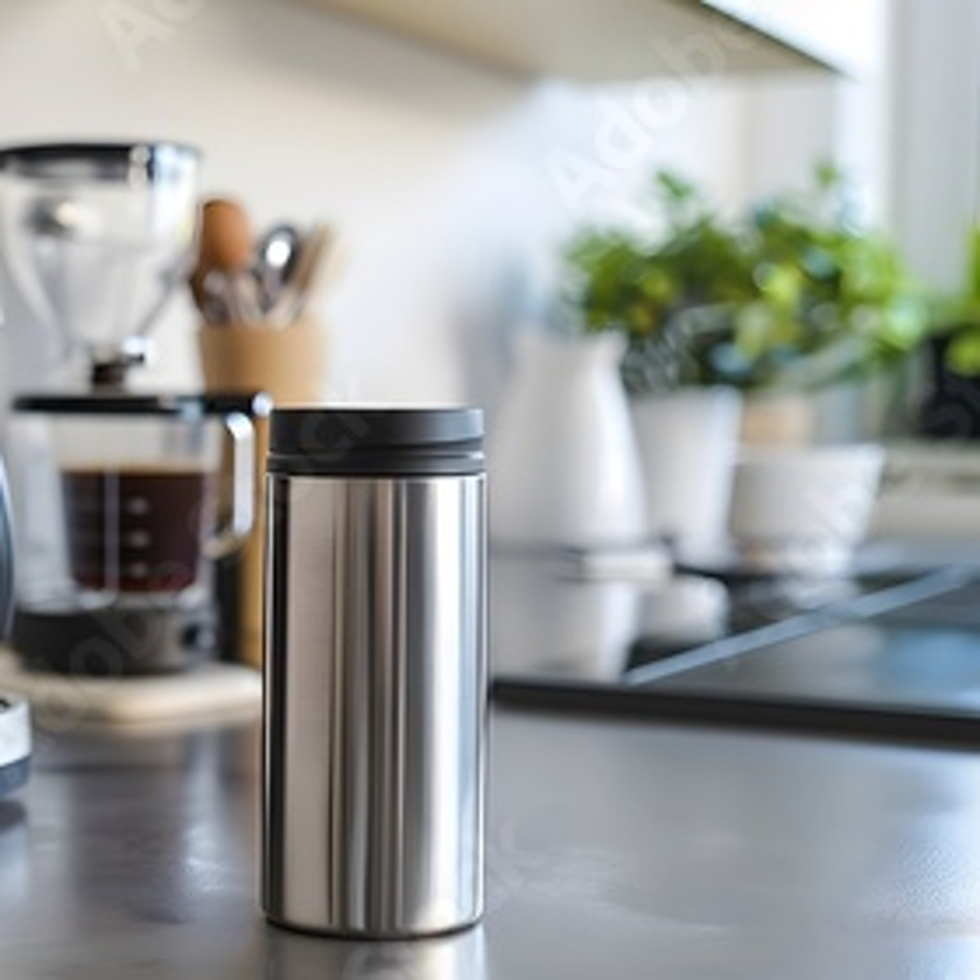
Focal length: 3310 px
Tell me if the glass coffee pot is wider than 0.4 feet.

yes

Tell me if the stainless steel travel mug is wider than 0.1 feet.

yes

From the stainless steel travel mug at [376, 670], how far is the glass coffee pot at [127, 526]?

1.9 feet

Checking: how far is the glass coffee pot from my camera right now?

5.9 feet

Compute the real length of the stainless steel travel mug.

0.6 feet

Camera-to-stainless steel travel mug range?

4.1 feet

